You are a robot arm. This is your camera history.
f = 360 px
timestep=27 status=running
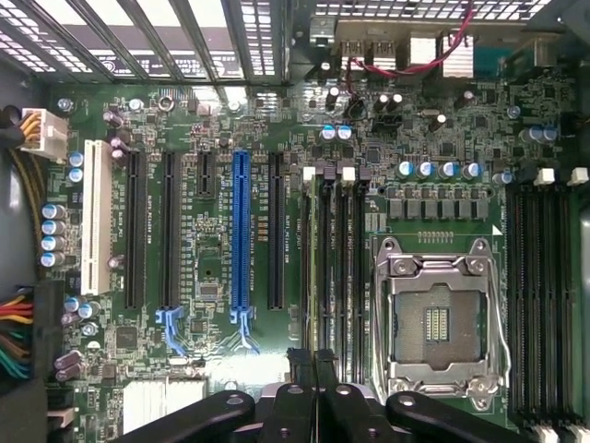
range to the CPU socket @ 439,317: 215mm
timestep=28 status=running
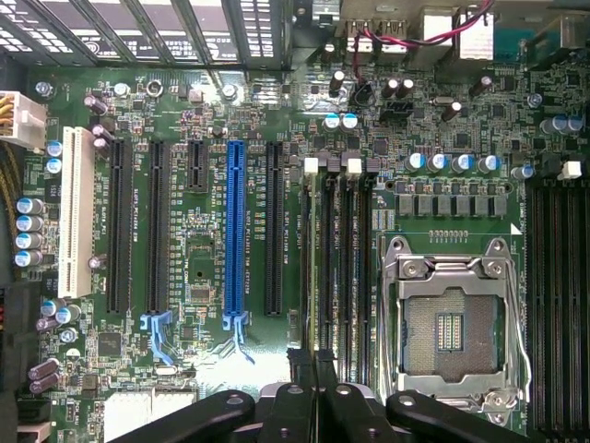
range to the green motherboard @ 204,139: 198mm
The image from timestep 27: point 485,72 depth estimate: 220mm
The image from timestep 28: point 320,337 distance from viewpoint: 194mm
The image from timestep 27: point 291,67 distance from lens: 207mm
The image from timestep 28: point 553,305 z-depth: 199mm
